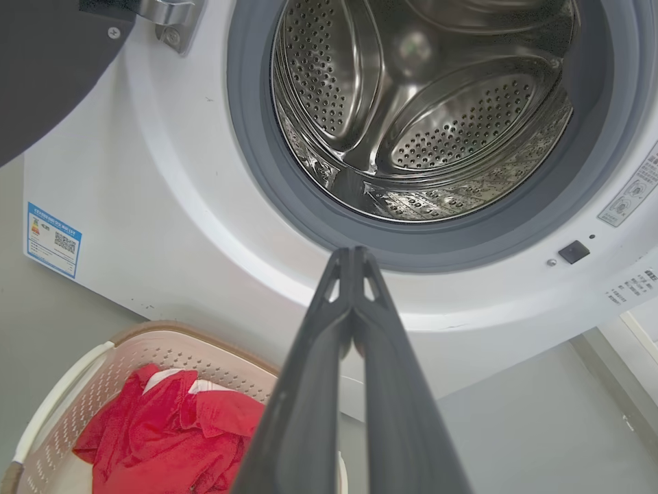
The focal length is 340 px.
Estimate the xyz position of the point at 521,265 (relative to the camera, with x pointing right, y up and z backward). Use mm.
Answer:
(209, -20, -349)

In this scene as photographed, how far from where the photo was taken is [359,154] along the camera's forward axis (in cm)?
72.6

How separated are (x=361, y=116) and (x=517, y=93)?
30.0cm

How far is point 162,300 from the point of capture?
0.482 m

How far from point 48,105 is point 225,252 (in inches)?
8.05

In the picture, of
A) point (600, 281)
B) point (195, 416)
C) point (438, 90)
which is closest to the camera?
point (600, 281)

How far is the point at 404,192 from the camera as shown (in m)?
0.722

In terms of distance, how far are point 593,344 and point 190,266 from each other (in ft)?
5.805

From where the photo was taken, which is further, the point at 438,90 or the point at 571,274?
the point at 438,90

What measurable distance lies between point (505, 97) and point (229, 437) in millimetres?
699

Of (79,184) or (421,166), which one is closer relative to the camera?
(79,184)

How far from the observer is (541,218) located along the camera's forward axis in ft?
1.015

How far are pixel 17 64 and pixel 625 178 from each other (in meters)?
0.457

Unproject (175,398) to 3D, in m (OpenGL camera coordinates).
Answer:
(-0.188, -0.188, -0.434)

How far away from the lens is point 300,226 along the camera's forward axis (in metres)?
0.375

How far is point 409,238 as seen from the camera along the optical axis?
15.90 inches

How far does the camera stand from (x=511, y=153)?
63.0 centimetres

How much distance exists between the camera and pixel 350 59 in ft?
2.013

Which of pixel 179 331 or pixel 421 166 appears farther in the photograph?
pixel 421 166

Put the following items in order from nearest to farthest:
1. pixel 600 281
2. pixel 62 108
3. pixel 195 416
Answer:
pixel 62 108 → pixel 600 281 → pixel 195 416

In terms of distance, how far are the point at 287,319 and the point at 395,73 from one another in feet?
1.567

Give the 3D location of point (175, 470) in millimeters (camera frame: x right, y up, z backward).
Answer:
(-159, -232, -363)

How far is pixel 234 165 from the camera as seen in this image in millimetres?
347
